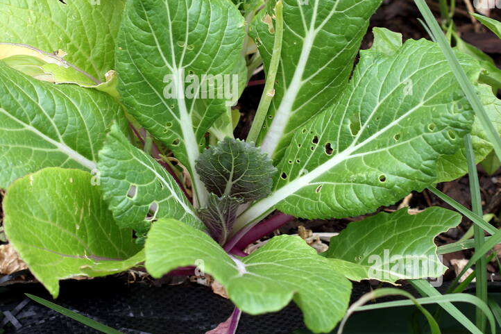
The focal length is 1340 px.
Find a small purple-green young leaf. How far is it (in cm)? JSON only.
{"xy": [236, 170], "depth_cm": 92.7}
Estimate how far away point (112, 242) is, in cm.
94.4
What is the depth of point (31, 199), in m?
0.88
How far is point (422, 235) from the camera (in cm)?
91.8
